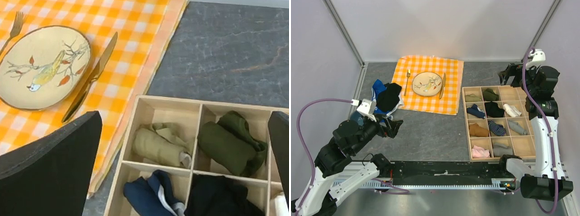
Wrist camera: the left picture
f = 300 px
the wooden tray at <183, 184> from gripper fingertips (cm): 32
